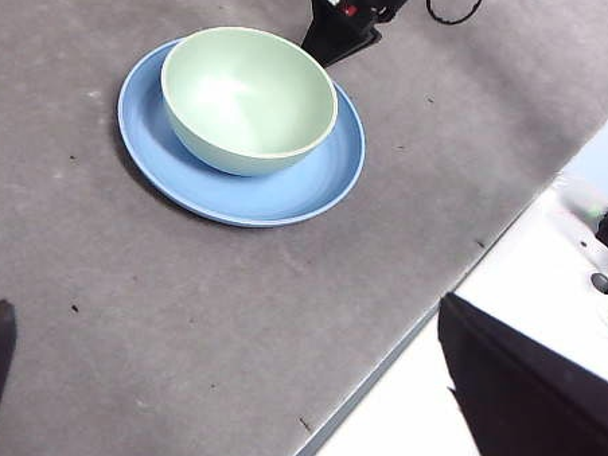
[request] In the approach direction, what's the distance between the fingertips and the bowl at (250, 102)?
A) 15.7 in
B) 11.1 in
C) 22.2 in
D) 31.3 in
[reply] A) 15.7 in
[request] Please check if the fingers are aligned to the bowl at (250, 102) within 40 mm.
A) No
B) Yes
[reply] A) No
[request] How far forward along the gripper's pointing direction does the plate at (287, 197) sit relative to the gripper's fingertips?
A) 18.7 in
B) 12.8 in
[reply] B) 12.8 in
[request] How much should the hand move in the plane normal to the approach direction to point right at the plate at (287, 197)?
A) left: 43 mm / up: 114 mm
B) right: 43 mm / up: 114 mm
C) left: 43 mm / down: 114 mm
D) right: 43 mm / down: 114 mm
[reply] D) right: 43 mm / down: 114 mm
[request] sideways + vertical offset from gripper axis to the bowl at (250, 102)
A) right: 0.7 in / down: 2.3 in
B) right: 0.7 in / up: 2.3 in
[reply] A) right: 0.7 in / down: 2.3 in
